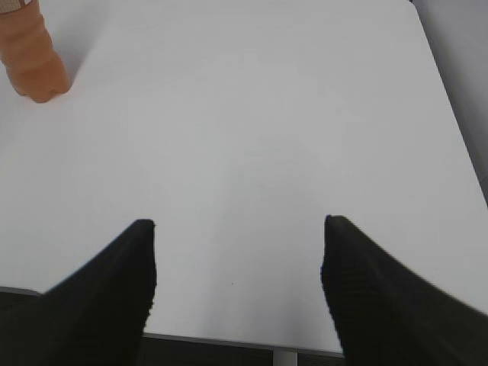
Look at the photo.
The lateral offset of the bottle from the gripper fingertips is 22 cm to the left.
In the pointing direction, the distance still to close between the jaws and the bottle is 33 cm.
